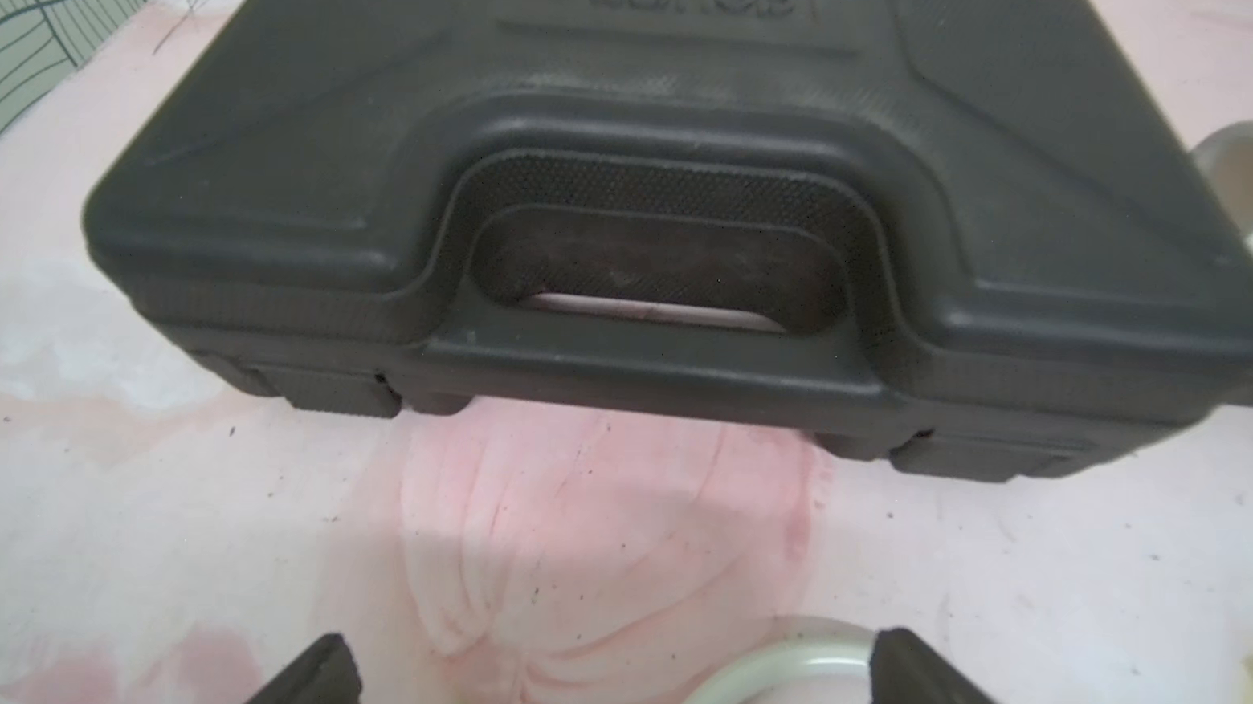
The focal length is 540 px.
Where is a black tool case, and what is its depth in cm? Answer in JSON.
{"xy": [798, 105], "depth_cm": 11.6}
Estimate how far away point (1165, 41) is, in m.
0.25
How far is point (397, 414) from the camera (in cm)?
15.1
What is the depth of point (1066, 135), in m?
0.11
